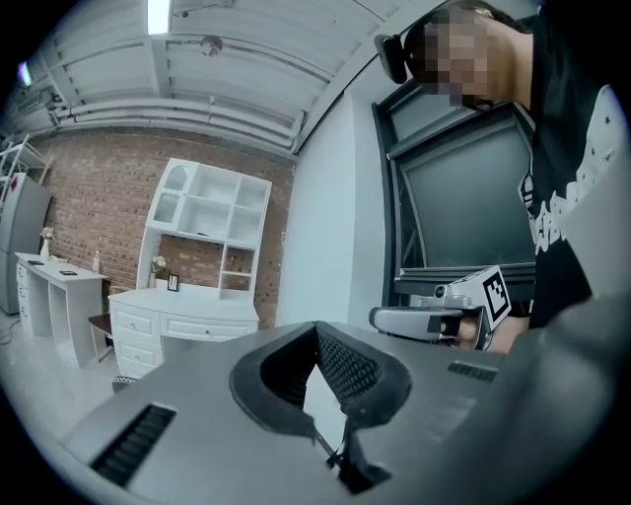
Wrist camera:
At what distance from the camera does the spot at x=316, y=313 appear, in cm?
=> 85.3
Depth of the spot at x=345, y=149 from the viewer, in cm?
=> 85.2
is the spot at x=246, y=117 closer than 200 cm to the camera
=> Yes.
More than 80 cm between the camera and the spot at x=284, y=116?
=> Yes.
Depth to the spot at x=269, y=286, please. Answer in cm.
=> 158.1
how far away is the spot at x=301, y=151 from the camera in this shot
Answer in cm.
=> 182.8
